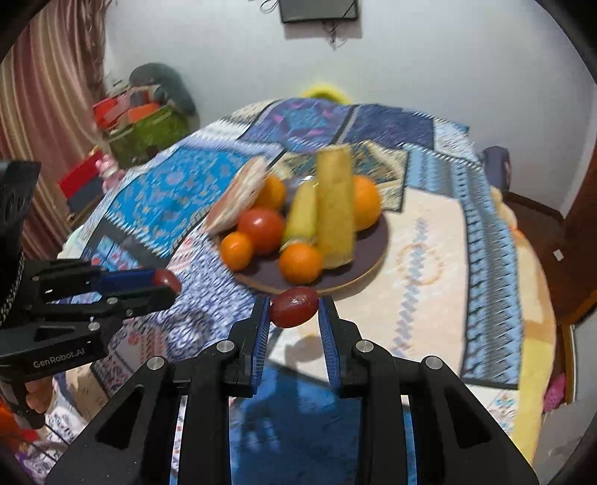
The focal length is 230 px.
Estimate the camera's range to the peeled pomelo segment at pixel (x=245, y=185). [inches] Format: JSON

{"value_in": 9}

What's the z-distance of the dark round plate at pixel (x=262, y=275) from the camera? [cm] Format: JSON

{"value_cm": 22}

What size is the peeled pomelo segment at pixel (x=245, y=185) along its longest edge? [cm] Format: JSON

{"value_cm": 10}

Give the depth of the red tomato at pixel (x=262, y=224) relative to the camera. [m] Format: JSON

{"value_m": 0.22}

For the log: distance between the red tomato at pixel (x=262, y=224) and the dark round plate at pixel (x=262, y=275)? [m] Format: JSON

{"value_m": 0.05}

